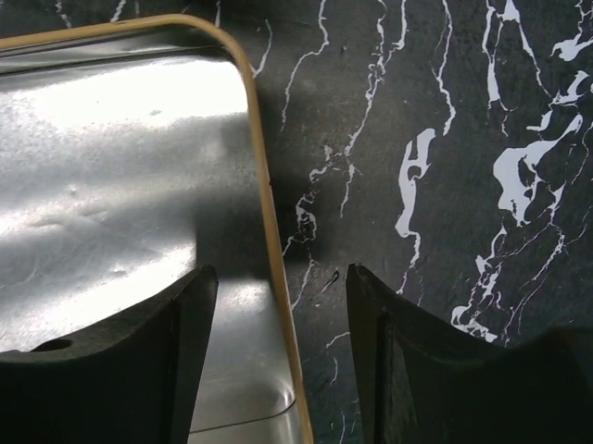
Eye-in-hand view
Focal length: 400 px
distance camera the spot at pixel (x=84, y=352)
Its depth is about 6.8 cm.

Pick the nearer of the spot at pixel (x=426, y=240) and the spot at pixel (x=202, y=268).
The spot at pixel (x=202, y=268) is closer to the camera.

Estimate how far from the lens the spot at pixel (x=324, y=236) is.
Estimated at 19.2 cm.

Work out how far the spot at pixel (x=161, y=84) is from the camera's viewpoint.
Around 16.7 cm.

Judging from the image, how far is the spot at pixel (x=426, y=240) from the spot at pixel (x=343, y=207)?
4.6 cm or so.

